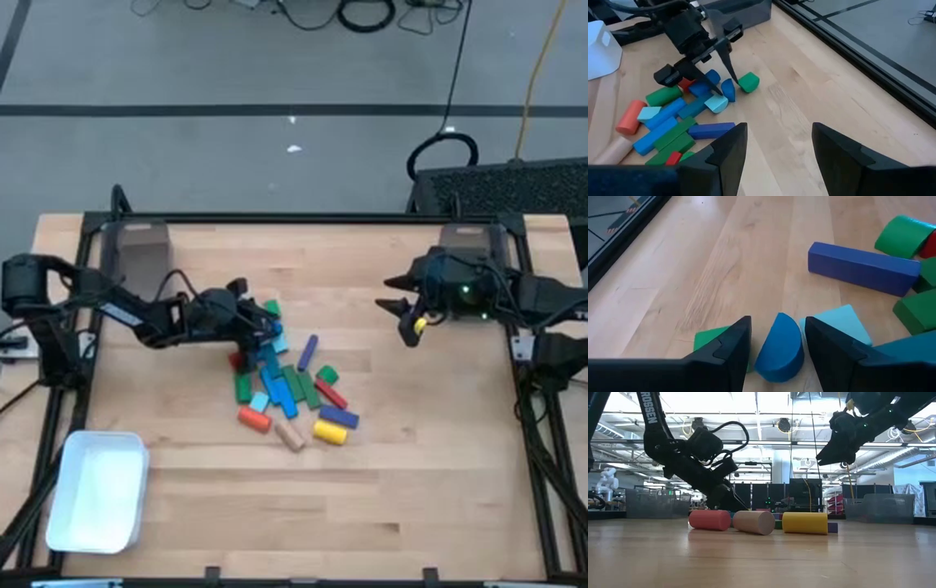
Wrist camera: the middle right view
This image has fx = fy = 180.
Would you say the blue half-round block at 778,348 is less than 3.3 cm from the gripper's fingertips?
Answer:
Yes
